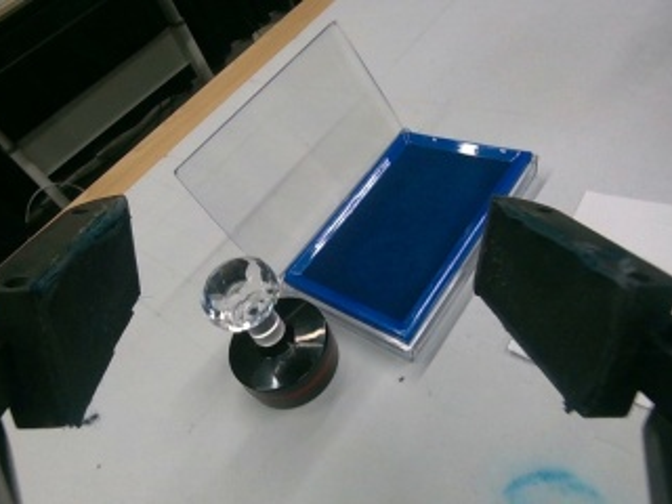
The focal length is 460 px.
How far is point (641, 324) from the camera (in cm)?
6.8
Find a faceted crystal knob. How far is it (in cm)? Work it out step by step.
Position in the image: (242, 288)
Edges: (234, 331), (264, 263)
Size in pixels = sqrt((264 - 234)^2 + (331 - 263)^2) = 74 px
Real size: about 3.1 cm
Distance from the camera = focal length * real size / size in pixels = 460 * 3.1 / 74 = 19.3 cm
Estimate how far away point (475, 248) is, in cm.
22.8
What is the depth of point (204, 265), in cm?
31.3
